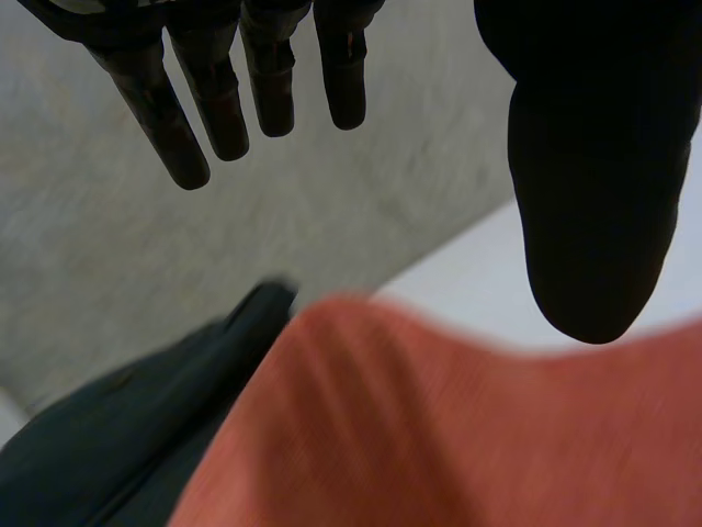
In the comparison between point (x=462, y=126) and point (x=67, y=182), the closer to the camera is point (x=67, y=182).
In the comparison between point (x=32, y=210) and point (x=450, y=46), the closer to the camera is point (x=32, y=210).
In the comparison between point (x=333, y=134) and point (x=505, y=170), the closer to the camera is point (x=333, y=134).
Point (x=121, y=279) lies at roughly 59.3 centimetres from the camera.
